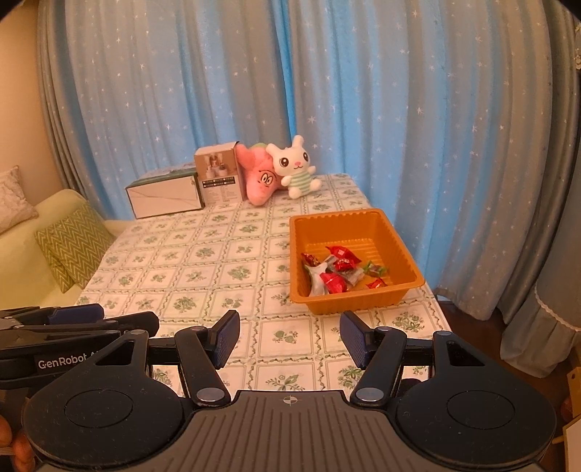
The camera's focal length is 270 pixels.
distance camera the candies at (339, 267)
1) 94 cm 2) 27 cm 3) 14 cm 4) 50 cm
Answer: 4) 50 cm
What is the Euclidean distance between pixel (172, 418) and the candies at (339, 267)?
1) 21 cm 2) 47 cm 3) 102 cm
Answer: 2) 47 cm
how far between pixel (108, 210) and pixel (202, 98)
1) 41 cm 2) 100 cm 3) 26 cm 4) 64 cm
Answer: 2) 100 cm
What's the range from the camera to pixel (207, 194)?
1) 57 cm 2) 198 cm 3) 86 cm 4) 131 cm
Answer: 3) 86 cm
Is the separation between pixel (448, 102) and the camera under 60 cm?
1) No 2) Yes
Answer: 1) No
